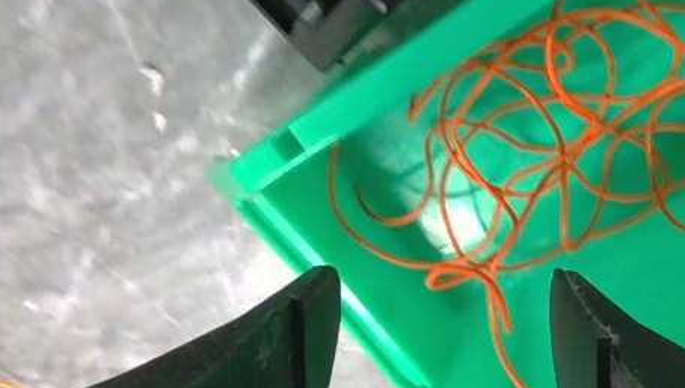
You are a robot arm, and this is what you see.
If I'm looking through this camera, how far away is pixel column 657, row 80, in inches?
8.1 in.
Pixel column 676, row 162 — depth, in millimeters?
212 mm.
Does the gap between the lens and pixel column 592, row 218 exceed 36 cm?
No.
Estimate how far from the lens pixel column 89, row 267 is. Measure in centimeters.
30.4 cm.
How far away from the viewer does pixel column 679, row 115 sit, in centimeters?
20.6 cm.
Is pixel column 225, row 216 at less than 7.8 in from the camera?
No.
